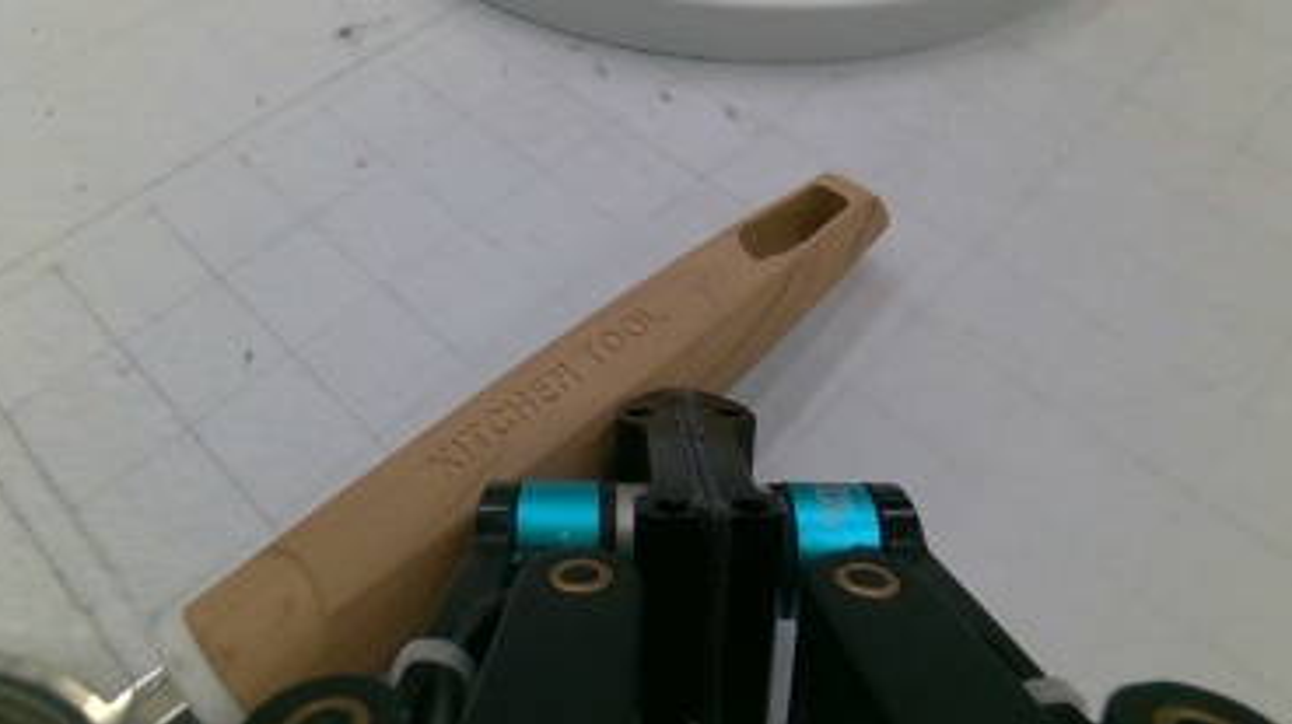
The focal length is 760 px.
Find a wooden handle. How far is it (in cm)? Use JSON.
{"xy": [565, 400], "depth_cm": 9.2}
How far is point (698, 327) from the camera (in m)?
0.10
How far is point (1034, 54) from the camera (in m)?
0.16
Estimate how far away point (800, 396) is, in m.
0.12
